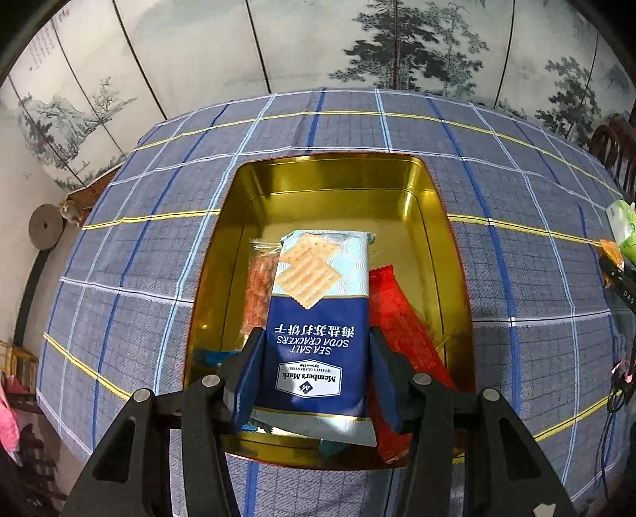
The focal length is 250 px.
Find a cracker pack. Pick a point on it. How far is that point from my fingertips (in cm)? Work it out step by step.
Where the fingertips would meet: at (316, 334), depth ≈ 13.1 cm
Cracker pack: at (312, 392), depth ≈ 9.3 cm
Ahead = object depth - fingertip depth = 9.3 - 13.1 = -3.8 cm
Right of the fingertips ≈ -0.2 cm
Down from the fingertips ≈ 1.6 cm
Distance = sqrt(ahead^2 + right^2 + down^2) = sqrt((-3.8)^2 + (-0.2)^2 + 1.6^2) = 4.1 cm
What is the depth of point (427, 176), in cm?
18.2
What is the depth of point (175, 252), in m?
0.236
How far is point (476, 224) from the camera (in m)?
0.209
